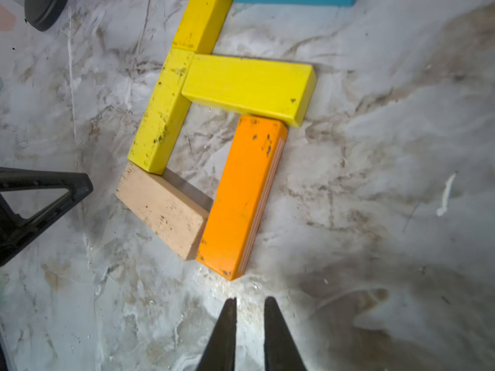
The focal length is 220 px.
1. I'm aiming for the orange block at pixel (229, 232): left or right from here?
left
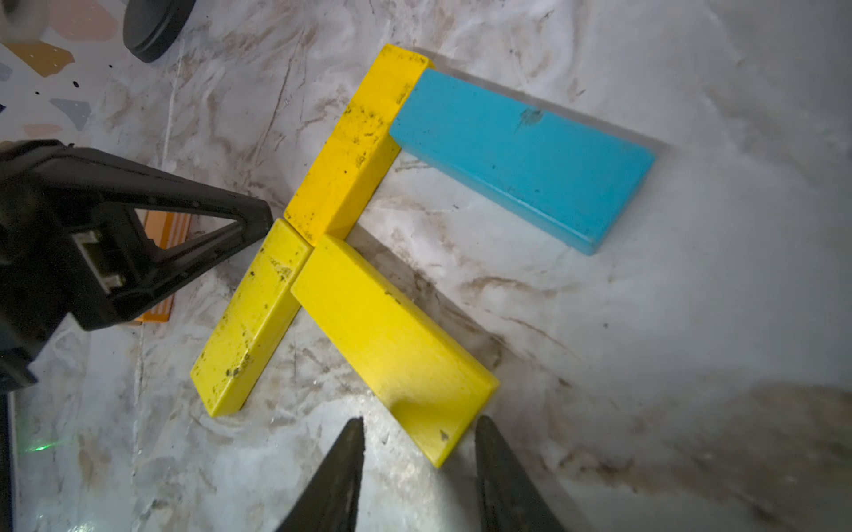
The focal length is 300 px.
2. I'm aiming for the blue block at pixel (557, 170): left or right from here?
right
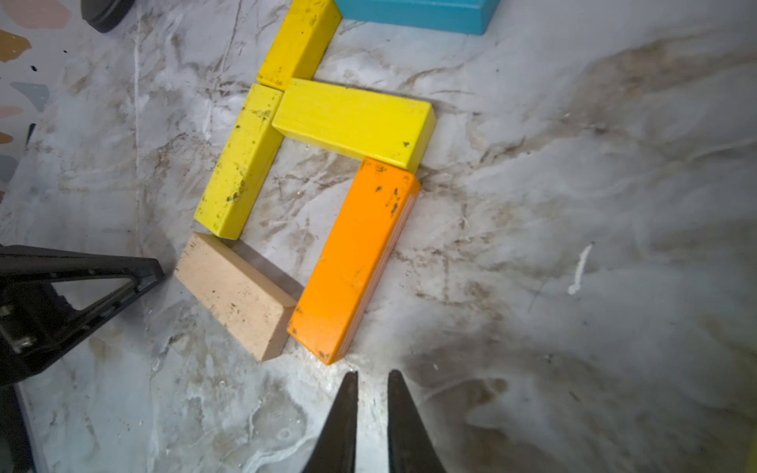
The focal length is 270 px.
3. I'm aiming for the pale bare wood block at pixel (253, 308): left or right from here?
left
